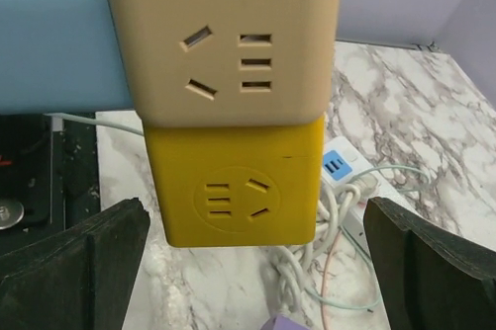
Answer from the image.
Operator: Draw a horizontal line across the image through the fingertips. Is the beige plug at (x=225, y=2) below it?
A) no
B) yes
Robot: A)
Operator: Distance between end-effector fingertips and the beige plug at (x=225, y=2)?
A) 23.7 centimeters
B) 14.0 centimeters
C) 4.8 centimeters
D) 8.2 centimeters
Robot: D)
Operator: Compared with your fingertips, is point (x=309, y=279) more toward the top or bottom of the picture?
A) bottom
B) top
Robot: A)
